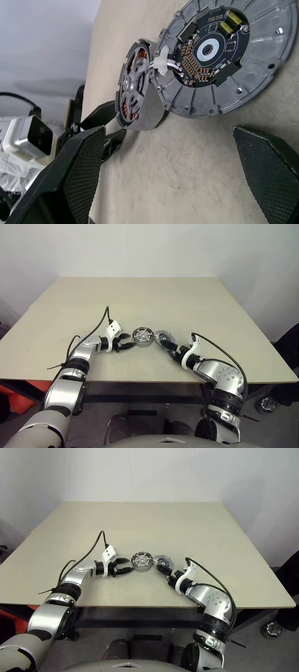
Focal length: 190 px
Measure the spot at pixel (273, 8) to the grey notched lid at (219, 56), straight line. Roughly is fine.
=> 3 centimetres
Measure the spot at pixel (287, 158) to the spot at pixel (175, 178), straight line. Roughly is fine.
=> 9 centimetres
Measure the spot at pixel (243, 14) to the spot at pixel (273, 95), straight line. Roughly is fine.
=> 5 centimetres
Measure the spot at pixel (80, 144) to the spot at pixel (241, 37), straight line. Roughly is fine.
=> 10 centimetres
Say how much deeper the grey notched lid at (219, 56) sits than the spot at pixel (287, 158). Roughly is fine.
=> 5 centimetres
From the camera, how far is the spot at pixel (175, 178)? Roughly is fine.
=> 15 centimetres
what is distance of the spot at pixel (273, 8) to the camera
Roughly is fine.
=> 9 centimetres
